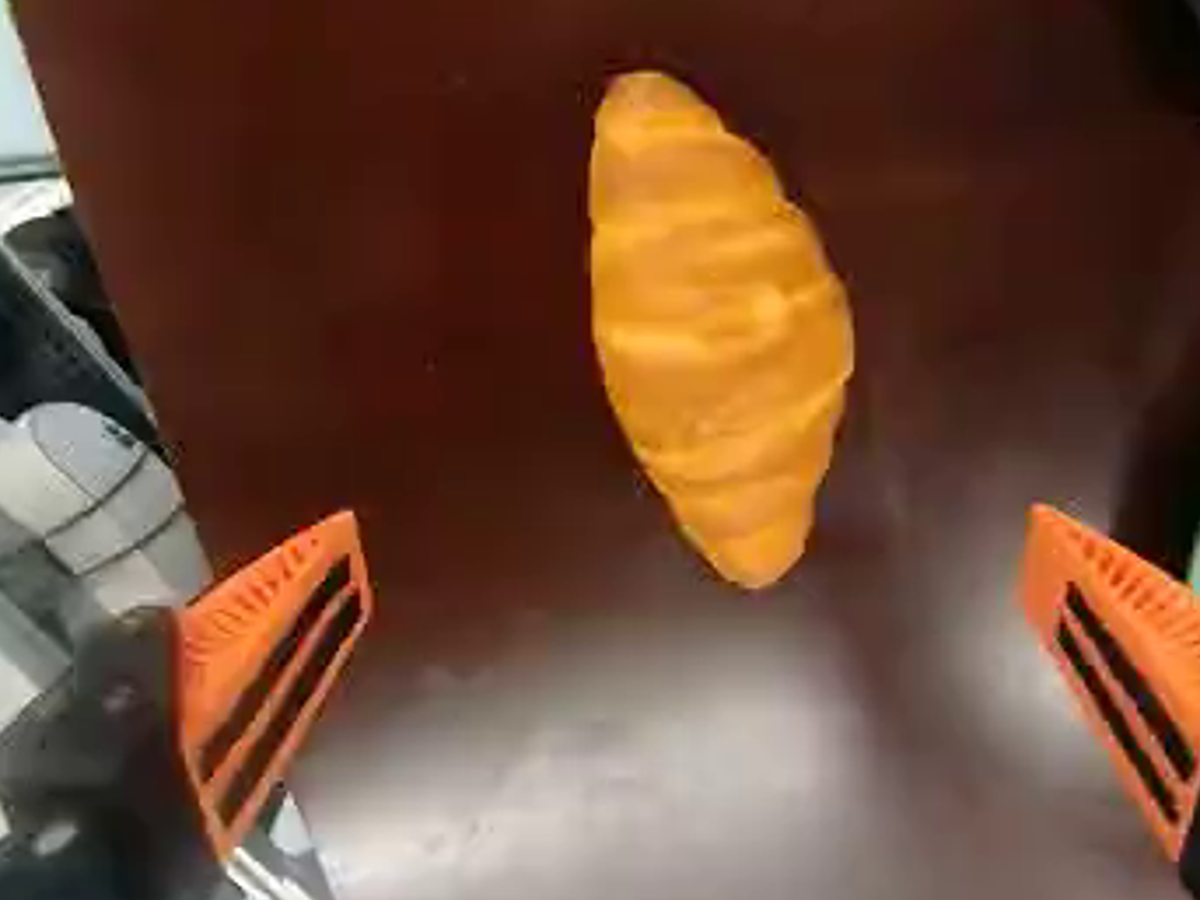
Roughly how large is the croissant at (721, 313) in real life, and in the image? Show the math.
Physical size ≈ 13.0 cm
Opposite edges: (716, 114), (729, 580)
Size in pixels = sqrt((729 - 716)^2 + (580 - 114)^2) = 466 px
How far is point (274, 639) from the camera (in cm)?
14.2
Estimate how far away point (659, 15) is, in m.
0.226
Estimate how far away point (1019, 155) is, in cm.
25.7
